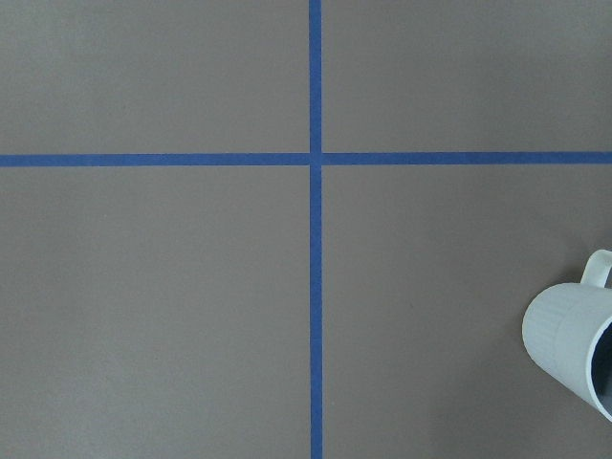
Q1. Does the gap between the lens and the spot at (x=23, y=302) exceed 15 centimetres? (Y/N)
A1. Y

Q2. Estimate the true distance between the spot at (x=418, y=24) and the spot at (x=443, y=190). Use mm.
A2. 135 millimetres

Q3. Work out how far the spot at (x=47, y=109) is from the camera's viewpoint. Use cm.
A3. 36.7 centimetres

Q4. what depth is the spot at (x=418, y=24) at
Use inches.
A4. 14.1 inches

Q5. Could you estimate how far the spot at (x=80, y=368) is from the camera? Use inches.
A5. 14.7 inches

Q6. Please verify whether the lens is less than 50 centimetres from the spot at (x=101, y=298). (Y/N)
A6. Y

